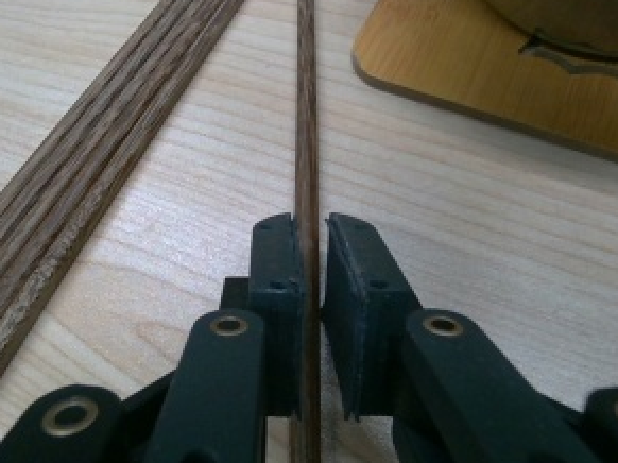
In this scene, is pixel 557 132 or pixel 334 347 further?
pixel 557 132

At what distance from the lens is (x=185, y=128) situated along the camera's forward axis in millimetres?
136

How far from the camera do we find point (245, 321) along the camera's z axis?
0.230 feet

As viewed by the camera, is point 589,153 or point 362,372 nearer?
point 362,372

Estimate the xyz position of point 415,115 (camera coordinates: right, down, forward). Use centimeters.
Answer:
(3.0, -3.4, 13.6)

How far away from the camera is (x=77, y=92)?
144mm

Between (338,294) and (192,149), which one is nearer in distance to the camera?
(338,294)

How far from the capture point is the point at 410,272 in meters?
0.12

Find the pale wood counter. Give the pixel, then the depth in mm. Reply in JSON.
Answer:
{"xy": [478, 245], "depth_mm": 119}

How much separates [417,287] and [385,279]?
40 mm

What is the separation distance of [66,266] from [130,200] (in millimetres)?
25

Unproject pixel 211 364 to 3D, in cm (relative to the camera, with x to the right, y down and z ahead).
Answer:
(-1.3, 1.8, 6.1)

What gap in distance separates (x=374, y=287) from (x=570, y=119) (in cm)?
8.9

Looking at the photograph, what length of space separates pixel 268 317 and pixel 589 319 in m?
0.08

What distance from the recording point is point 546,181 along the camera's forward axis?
0.12 m

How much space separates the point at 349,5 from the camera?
0.15 m

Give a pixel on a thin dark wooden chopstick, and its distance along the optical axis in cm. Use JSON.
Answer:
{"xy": [306, 128], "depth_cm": 13.4}

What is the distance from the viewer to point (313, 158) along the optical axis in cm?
13.0

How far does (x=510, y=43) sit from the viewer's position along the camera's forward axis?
14.1cm
